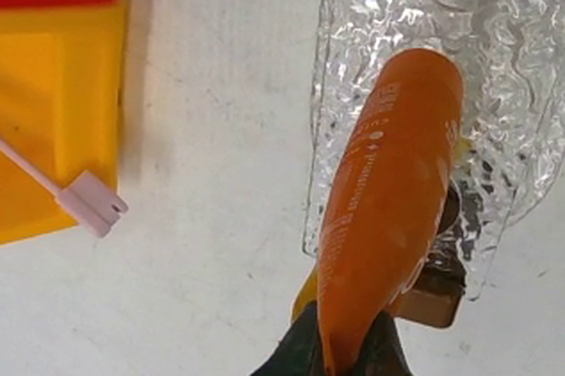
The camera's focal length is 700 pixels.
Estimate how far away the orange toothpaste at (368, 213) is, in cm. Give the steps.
Real span ≈ 2.5 cm
Edge pixels: (329, 203), (435, 232)
Apparent span = √((435 − 329)² + (232 − 203)²) = 110 px
Depth = focal length × real span / apparent span = 700 × 2.5 / 110 = 15.9 cm
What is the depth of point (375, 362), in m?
0.107
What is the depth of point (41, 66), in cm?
35.1
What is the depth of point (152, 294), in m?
0.443
